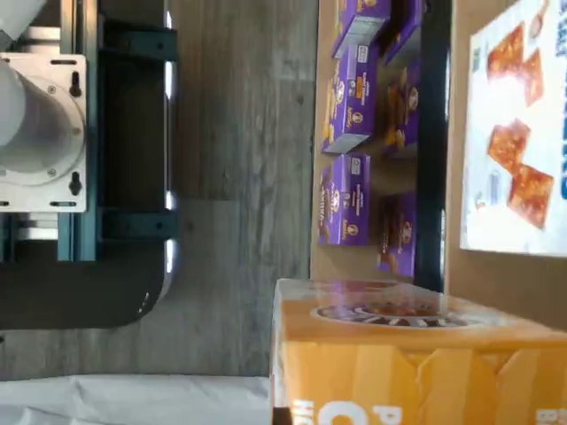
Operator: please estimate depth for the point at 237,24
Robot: 42 inches, roughly.
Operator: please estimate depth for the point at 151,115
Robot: 29 inches, roughly.
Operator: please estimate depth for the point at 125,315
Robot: 28 inches, roughly.
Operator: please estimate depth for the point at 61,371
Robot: 40 inches, roughly.
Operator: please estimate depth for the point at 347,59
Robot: 33 inches, roughly.
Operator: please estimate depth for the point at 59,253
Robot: 25 inches, roughly.
